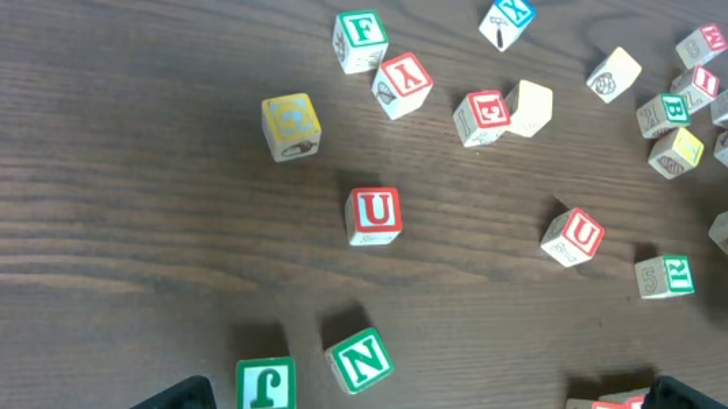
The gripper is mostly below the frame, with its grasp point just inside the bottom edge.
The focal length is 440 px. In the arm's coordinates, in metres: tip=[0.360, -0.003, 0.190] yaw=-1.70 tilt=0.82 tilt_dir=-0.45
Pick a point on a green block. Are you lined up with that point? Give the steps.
Green block: at (360, 360)
Spot straight below the gripper: (318, 393)
Error right in the picture ≈ 0.020 m
Error up in the picture ≈ 0.019 m
Picture right, in the arm's axes = (cos(yaw), sin(yaw)) = (cos(-1.70), sin(-1.70)) = (-0.129, -0.992)
Picture up, in the arm's axes = (-sin(yaw), cos(yaw)) = (0.992, -0.129)
Move = error right × picture right + error up × picture up = 0.020 × (-0.129, -0.992) + 0.019 × (0.992, -0.129) = (0.016, -0.022) m
Goal = tip + move = (0.360, -0.003) + (0.016, -0.022) = (0.376, -0.025) m
Distance to move = √(0.016² + (-0.022)²) = 0.027 m
Lined up (within 0.02 m)? 0.027 ≥ 0.02, so no
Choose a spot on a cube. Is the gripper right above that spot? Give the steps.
Cube: at (266, 375)
Spot straight below the gripper: (318, 393)
Error right in the picture ≈ -0.031 m
Error up in the picture ≈ 0.009 m
Picture right, in the arm's axes = (cos(yaw), sin(yaw)) = (cos(-1.70), sin(-1.70)) = (-0.129, -0.992)
Picture up, in the arm's axes = (-sin(yaw), cos(yaw)) = (0.992, -0.129)
Move = error right × picture right + error up × picture up = -0.031 × (-0.129, -0.992) + 0.009 × (0.992, -0.129) = (0.013, 0.030) m
Goal = tip + move = (0.360, -0.003) + (0.013, 0.030) = (0.373, 0.027) m
Distance to move = √(0.013² + 0.030²) = 0.033 m
Lined up (within 0.02 m)? 0.033 ≥ 0.02, so no
